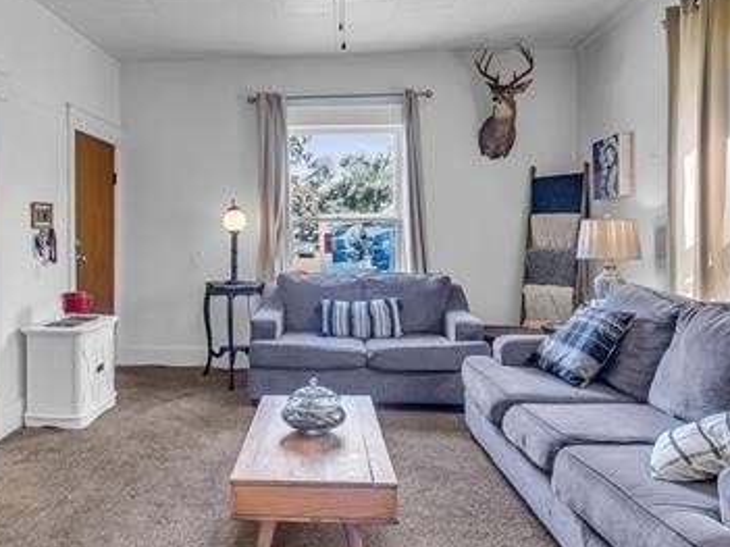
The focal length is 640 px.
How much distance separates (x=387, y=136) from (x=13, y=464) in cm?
400

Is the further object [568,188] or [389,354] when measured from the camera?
[568,188]

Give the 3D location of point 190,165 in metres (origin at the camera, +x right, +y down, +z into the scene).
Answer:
(-1.62, -1.00, 5.72)

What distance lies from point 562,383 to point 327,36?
3202 mm

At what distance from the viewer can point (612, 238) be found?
430 cm

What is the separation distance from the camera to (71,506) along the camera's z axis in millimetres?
2850

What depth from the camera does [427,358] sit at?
4493 millimetres

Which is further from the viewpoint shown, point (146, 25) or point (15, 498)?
point (146, 25)

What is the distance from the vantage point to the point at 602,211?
5408 millimetres

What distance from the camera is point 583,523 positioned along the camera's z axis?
2.43m

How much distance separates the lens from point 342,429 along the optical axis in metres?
2.84

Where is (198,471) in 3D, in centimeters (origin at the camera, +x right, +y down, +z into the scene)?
(-88, 102, 332)

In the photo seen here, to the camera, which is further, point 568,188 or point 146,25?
point 568,188

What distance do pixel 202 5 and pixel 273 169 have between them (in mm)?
1728

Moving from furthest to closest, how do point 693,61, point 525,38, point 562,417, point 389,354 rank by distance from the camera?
point 525,38
point 389,354
point 693,61
point 562,417

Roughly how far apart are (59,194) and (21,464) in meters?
1.98

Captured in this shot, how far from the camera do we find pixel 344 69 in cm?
568

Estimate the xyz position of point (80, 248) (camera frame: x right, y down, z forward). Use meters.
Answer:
(-2.27, -0.20, 4.84)

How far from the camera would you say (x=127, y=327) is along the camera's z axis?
578 cm

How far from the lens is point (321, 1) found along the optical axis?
13.8 ft

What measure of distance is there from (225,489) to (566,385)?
1.75 metres

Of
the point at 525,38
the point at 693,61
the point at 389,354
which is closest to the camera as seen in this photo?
the point at 693,61

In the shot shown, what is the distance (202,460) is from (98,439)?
30.0 inches
